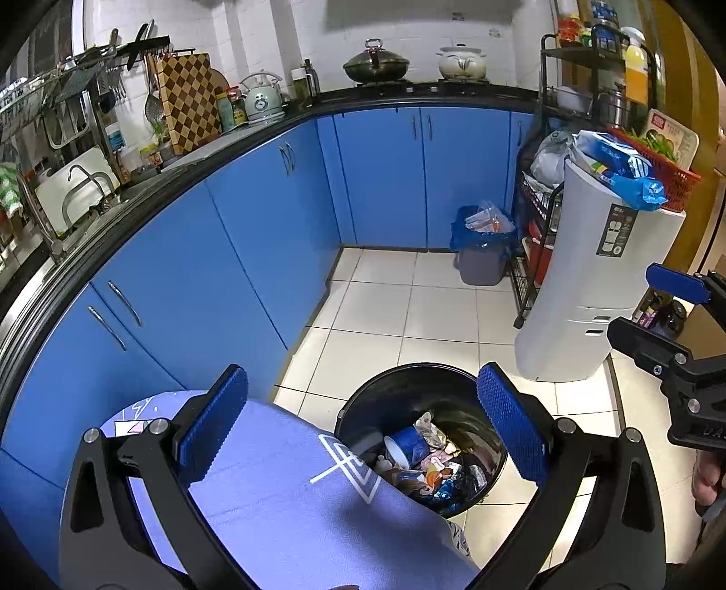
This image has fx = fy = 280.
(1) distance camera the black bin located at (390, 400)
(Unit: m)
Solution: 0.416 meters
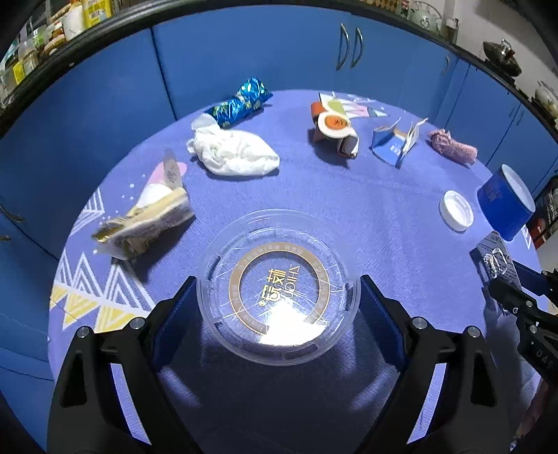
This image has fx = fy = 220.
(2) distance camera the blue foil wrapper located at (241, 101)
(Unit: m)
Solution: 0.209 meters
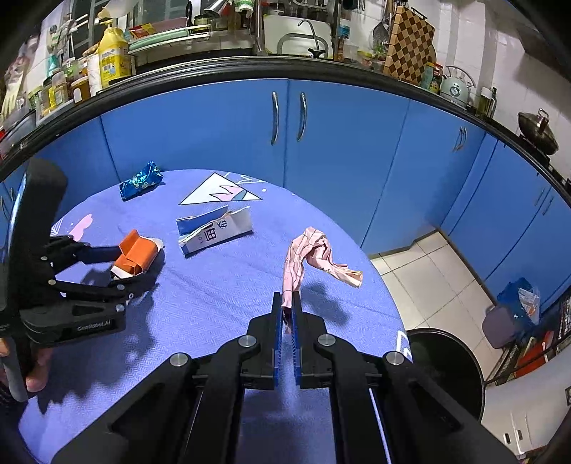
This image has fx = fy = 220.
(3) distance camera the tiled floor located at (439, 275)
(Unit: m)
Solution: 0.944 meters
